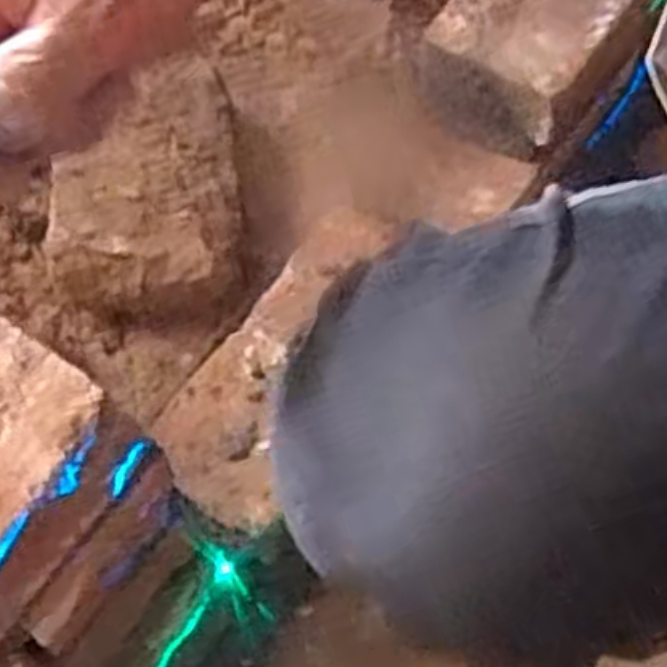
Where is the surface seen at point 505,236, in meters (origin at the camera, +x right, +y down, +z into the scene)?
(0.061, -0.034, 0.385)

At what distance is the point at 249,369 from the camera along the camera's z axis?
71.1cm

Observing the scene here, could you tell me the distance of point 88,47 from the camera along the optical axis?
319mm

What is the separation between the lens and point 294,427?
1.133ft

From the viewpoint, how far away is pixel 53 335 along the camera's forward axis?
2.799 feet

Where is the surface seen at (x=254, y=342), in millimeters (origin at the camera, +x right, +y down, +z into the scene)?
(-53, 7, 718)

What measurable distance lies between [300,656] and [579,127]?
1.437ft

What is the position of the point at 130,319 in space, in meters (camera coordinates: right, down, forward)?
(-0.159, -0.009, 0.842)

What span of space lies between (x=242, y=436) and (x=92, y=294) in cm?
18.4

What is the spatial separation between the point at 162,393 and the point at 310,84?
33.8cm

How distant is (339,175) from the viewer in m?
0.954

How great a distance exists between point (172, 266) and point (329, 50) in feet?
1.012

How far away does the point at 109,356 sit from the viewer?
835 mm

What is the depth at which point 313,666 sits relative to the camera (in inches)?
27.07

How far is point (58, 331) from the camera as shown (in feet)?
2.799

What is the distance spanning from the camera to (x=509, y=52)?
752 millimetres

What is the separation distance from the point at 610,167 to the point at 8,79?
2.265ft
